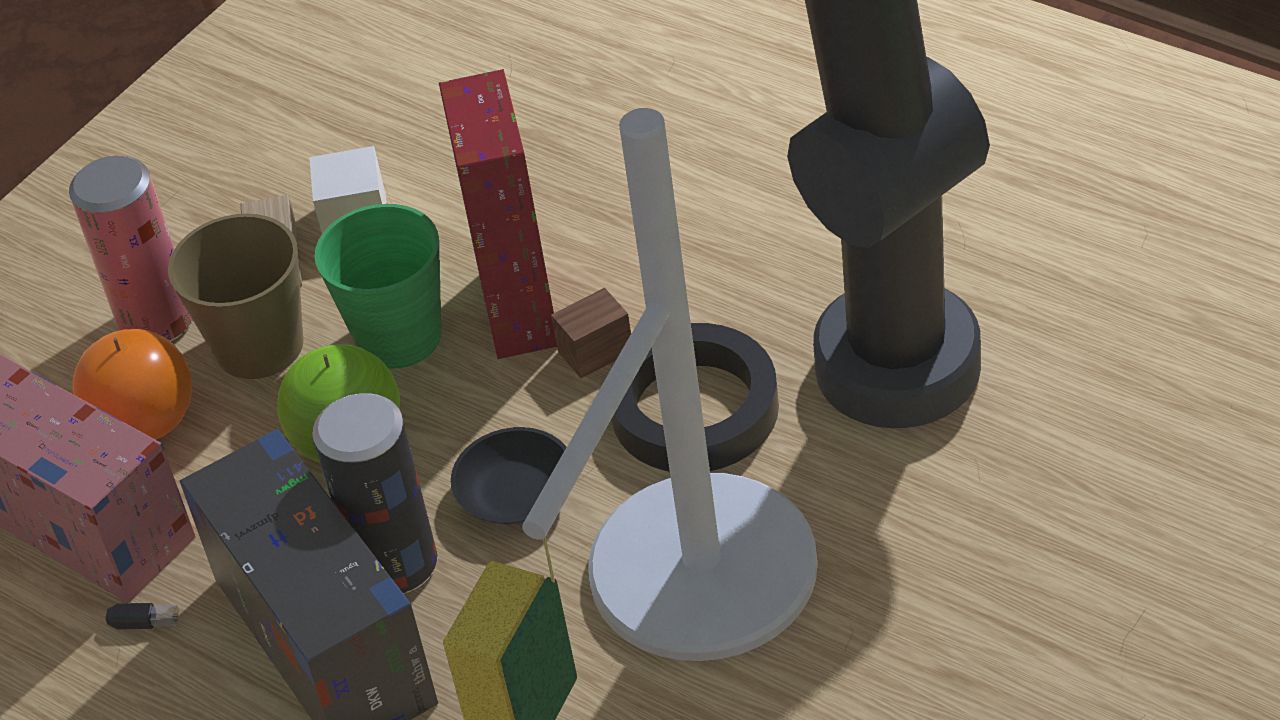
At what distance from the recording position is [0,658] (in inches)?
61.78

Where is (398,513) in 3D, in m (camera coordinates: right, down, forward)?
(-0.143, 0.091, 1.516)

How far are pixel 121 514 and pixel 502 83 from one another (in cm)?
35.8

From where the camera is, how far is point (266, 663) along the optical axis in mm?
1545

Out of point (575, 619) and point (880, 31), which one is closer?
point (880, 31)

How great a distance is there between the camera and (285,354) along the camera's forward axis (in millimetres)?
1702

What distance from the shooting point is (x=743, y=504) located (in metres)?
1.573

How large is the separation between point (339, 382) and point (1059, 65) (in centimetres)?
58.8

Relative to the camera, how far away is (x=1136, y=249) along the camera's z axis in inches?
67.16

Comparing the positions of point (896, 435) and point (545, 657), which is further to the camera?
point (896, 435)

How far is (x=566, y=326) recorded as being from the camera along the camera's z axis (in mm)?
1662

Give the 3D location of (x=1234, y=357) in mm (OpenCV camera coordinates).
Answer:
(378, -2, 1632)

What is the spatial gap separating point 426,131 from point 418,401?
26.6 cm

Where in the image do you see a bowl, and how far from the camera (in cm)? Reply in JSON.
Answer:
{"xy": [505, 473], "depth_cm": 162.4}

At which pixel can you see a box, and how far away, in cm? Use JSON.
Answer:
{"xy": [500, 212], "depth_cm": 160.4}

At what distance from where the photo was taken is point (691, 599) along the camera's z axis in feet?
5.010

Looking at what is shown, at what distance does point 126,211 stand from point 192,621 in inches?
10.71

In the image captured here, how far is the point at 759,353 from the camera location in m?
1.644

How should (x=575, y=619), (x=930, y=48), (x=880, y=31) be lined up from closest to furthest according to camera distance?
(x=880, y=31)
(x=575, y=619)
(x=930, y=48)
